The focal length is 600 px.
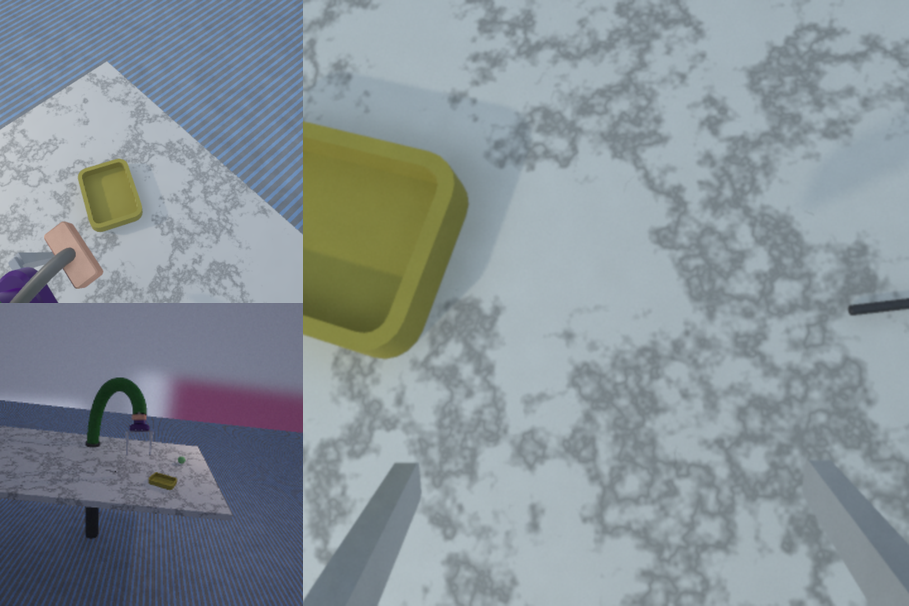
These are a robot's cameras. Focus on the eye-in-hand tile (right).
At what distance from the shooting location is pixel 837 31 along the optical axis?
0.923 feet

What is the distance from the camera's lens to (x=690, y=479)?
0.238 metres

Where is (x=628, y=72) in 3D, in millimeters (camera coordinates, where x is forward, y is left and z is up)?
(285, -10, 109)

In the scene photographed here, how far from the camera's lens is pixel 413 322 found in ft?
0.822

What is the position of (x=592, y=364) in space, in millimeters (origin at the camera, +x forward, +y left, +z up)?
(252, 6, -26)

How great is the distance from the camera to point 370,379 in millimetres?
258

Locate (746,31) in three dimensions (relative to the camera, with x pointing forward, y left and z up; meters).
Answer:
(0.286, -0.065, 0.127)

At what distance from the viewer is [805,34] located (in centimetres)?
28.2

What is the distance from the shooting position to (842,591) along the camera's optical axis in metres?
0.224

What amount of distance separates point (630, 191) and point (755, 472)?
12.9 cm

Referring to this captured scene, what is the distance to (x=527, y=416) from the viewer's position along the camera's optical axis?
249 mm

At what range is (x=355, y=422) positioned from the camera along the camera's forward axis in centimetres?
25.4

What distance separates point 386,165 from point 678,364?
0.160m

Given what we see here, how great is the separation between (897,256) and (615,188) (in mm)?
121

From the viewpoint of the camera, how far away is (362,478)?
0.248 m
